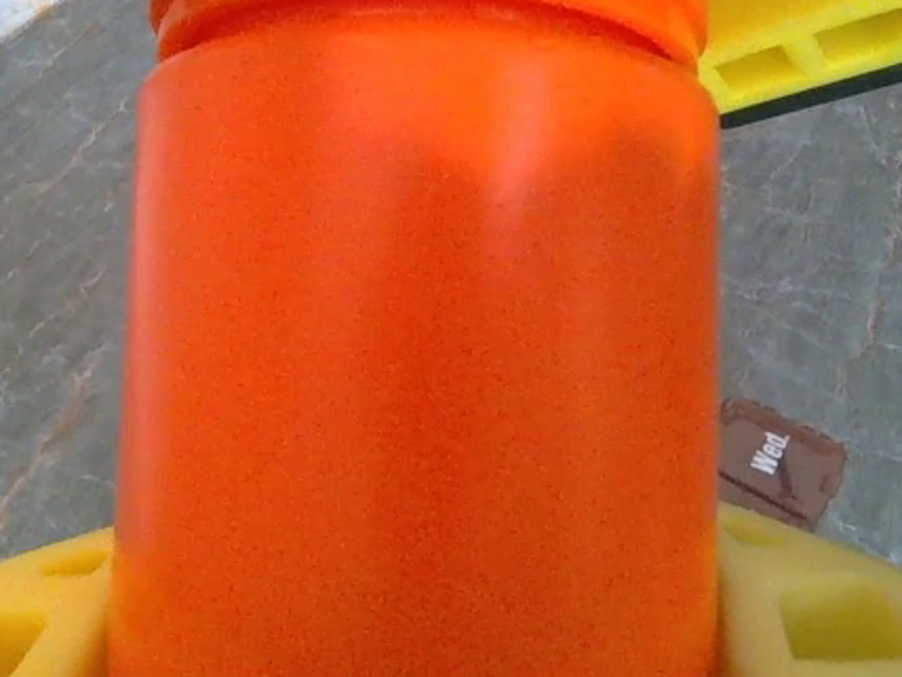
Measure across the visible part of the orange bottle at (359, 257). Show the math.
Actual span ≈ 4.7 cm
Edge pixels: (133, 257), (715, 257)
Apparent span = 715 - 133 = 582 px
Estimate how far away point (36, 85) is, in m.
0.466
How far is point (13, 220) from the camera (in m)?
0.402
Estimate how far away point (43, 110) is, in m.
0.450
